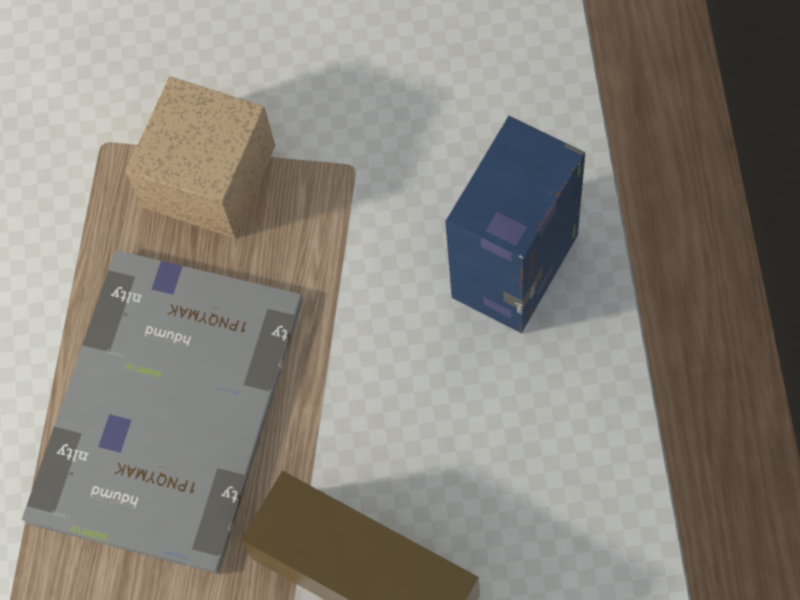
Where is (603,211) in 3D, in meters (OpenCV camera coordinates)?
(0.165, -0.072, 1.506)

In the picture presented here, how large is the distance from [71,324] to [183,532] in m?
0.202

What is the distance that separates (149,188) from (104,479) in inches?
9.16

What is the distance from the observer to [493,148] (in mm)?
1355

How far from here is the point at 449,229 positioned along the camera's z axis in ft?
4.425

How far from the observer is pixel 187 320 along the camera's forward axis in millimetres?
1480

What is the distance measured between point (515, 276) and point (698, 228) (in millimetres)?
1163

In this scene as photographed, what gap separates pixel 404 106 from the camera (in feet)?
5.081

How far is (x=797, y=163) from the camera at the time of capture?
7.026 ft

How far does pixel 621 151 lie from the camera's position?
8.285 ft

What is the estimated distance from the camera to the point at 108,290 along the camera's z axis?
58.77 inches

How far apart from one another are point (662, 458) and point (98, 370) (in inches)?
17.60

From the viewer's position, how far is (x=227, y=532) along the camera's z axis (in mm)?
1419

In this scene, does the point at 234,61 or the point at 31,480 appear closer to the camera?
the point at 31,480

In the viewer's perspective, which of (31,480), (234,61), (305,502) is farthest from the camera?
(234,61)

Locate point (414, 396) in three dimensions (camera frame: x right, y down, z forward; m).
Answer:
(0.011, 0.076, 1.460)

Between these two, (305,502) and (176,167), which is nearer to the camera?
(305,502)
